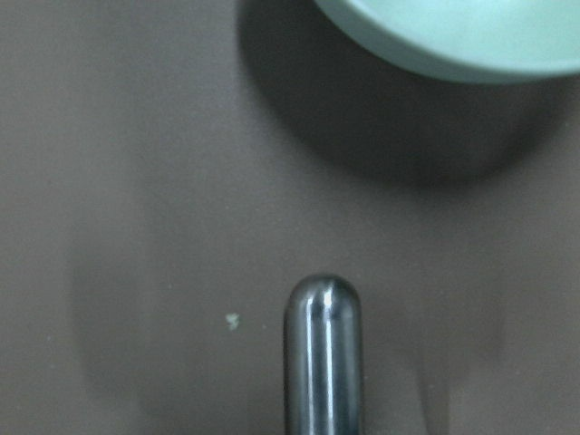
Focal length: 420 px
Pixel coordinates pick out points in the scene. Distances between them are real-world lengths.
[request] Tell me the distance between the spot at pixel column 285, row 34 and the spot at pixel column 168, row 111. A rough figure will do. Write numbers in words.
[reply] Fifty millimetres
[request] For my depth test, please say which of the spot at pixel column 542, row 102 and the spot at pixel column 451, row 53 is the farther object.
[reply] The spot at pixel column 542, row 102
[request] Say the depth of the spot at pixel column 247, row 366. A rough figure will do. Write numbers in words.
[reply] One hundred fifty-one millimetres
[request] How far back from the lens is the spot at pixel column 168, row 111? A rough figure will do. Write numbers in words.
[reply] One hundred fifty millimetres
